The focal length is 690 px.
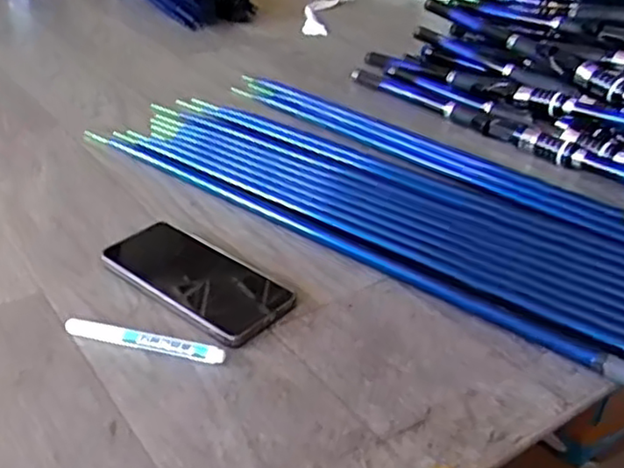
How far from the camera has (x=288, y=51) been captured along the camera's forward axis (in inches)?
42.93

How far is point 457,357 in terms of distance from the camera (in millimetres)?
509

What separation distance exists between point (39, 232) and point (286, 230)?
22.5cm

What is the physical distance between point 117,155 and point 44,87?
26.1cm

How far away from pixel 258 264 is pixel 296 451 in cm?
19.6

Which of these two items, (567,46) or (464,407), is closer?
(464,407)

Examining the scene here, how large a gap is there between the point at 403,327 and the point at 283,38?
76.2 centimetres

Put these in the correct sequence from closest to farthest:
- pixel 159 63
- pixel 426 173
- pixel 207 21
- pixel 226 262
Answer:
pixel 226 262, pixel 426 173, pixel 159 63, pixel 207 21

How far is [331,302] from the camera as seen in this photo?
0.552 m

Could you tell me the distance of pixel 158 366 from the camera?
0.478 m

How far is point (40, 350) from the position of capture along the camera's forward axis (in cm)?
48.5

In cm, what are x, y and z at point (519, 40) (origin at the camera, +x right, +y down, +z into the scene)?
(26.3, -24.6, 89.9)

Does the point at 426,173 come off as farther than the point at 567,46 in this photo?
No

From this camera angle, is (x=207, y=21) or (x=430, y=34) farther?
(x=207, y=21)

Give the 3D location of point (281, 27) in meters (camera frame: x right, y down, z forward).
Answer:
(-0.053, -0.361, 1.211)

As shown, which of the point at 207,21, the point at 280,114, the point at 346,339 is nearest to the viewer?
the point at 346,339

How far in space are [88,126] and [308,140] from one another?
269mm

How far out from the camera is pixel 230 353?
49.1 centimetres

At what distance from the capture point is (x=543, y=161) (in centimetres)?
78.6

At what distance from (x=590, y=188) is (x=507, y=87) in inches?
7.57

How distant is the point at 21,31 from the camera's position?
117.5cm

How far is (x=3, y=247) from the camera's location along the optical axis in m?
0.592

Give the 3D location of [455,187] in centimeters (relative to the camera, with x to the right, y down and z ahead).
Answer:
(14.7, -4.8, 72.4)
